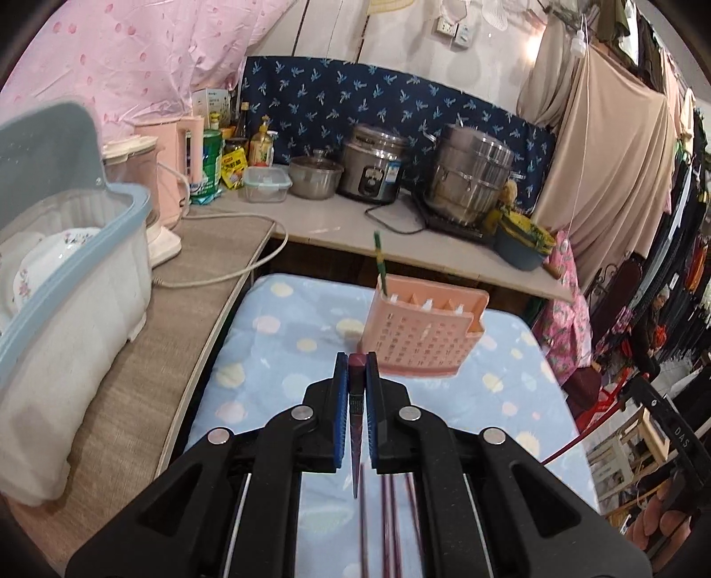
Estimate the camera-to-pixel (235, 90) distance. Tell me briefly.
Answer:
Approximately 34.1 inches.
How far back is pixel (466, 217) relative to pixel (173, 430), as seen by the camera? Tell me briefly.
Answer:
Approximately 25.3 inches.
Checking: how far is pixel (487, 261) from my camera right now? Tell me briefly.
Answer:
Close to 31.9 inches.
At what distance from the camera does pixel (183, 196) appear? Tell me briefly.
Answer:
The camera is 20.7 inches from pixel (183, 196).
